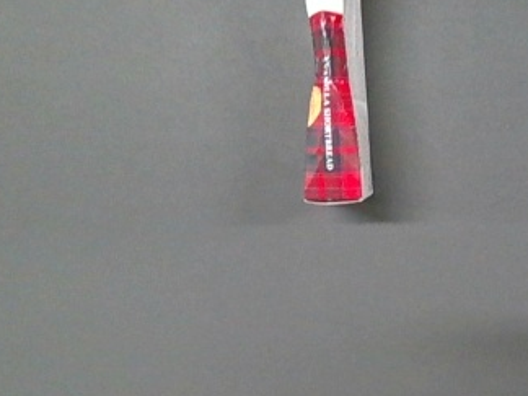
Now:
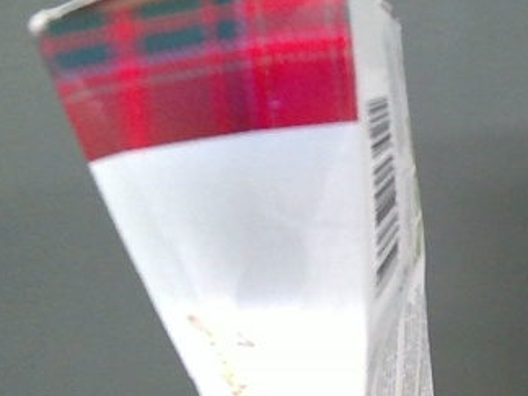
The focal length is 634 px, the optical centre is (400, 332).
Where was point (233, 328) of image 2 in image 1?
moved
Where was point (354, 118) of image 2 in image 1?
moved
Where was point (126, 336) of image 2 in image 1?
[231, 298]
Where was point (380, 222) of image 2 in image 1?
moved
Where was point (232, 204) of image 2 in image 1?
moved
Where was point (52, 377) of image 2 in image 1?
[153, 331]
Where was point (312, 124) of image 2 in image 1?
moved
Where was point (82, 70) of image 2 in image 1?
moved
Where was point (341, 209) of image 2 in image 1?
moved
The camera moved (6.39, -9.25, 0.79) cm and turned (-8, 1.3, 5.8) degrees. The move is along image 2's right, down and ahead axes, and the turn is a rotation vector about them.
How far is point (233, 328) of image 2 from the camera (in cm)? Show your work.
Match in image 1: it moved, so can't triangulate
Depth ≈ 9.5 cm
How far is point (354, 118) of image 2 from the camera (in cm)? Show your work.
Match in image 1: it moved, so can't triangulate
Depth ≈ 8.7 cm
